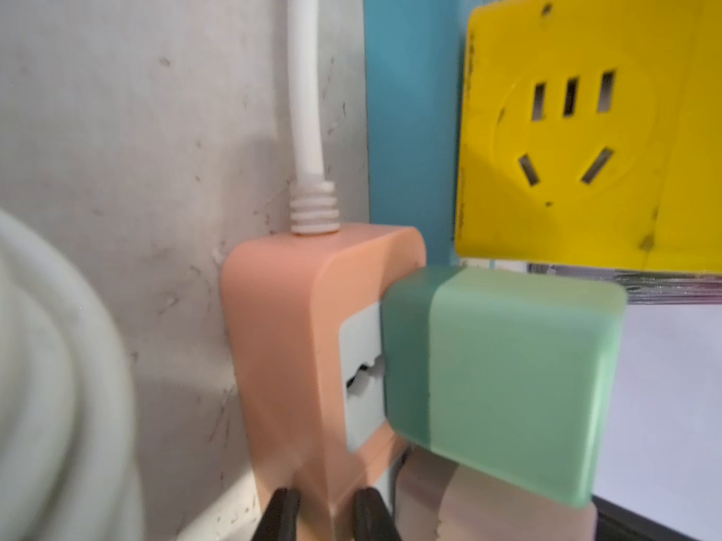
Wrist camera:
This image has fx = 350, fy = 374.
The separation between the fingertips and the teal plug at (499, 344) measures 6.1cm.
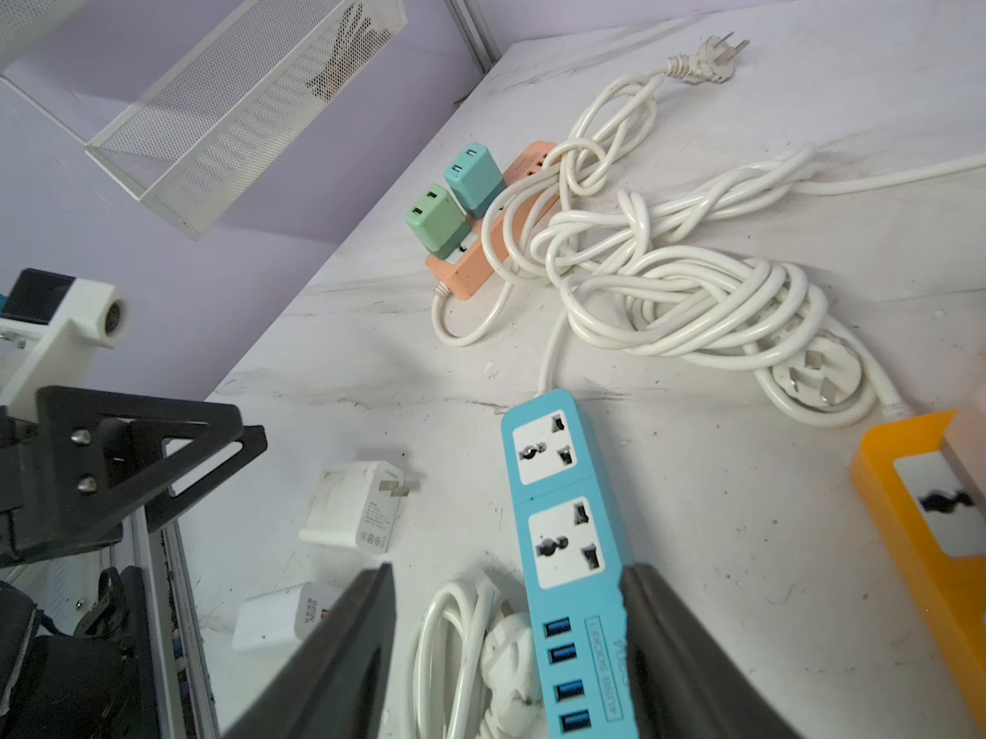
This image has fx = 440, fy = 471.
The separation between the fingertips and the blue power strip measures 13.1cm.
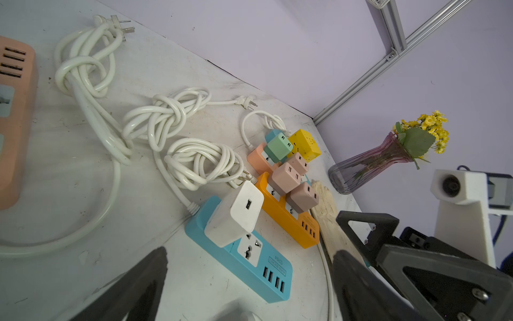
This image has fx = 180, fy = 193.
The separation between the fingertips and the white plug at (232, 221) measures 8.5cm.
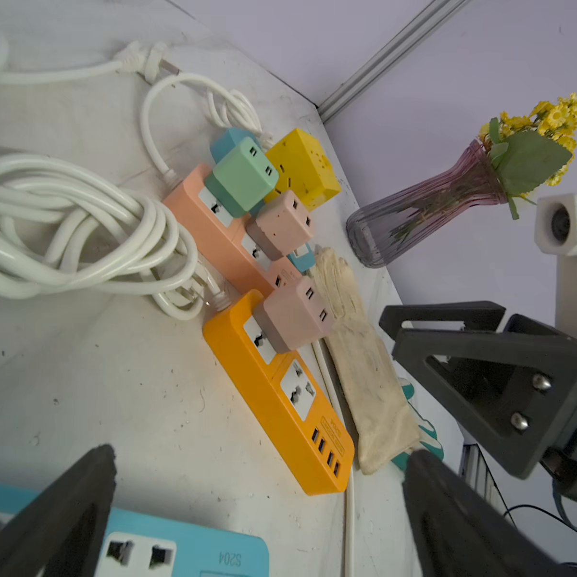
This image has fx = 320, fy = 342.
The separation between the fingertips and the plug at (283, 227) measures 20.0cm.
